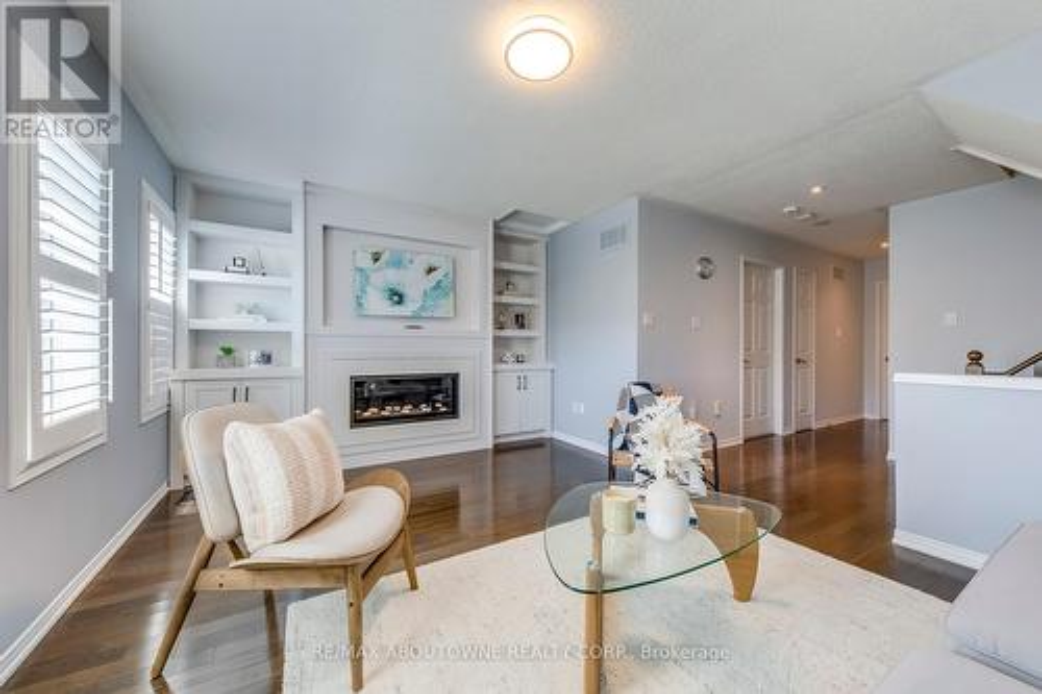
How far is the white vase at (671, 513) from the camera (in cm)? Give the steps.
Edges: (668, 479), (668, 541)
Physical span ≈ 21.9 cm
Span in the image = 541 - 479 = 62 px
Focal length ≈ 430 px
Depth = focal length * physical span / span in the image = 430 * 21.9 / 62 = 151.9 cm
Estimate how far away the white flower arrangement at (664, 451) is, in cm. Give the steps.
Edges: (678, 395), (679, 484)
Physical span ≈ 31.8 cm
Span in the image = sqrt((679 - 678)^2 + (484 - 395)^2) = 89 px
Depth = focal length * physical span / span in the image = 430 * 31.8 / 89 = 153.6 cm
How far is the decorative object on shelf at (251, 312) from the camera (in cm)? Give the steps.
Edges: (234, 313), (266, 315)
Physical span ≈ 28.6 cm
Span in the image = sqrt((266 - 234)^2 + (315 - 313)^2) = 32 px
Depth = focal length * physical span / span in the image = 430 * 28.6 / 32 = 384.3 cm
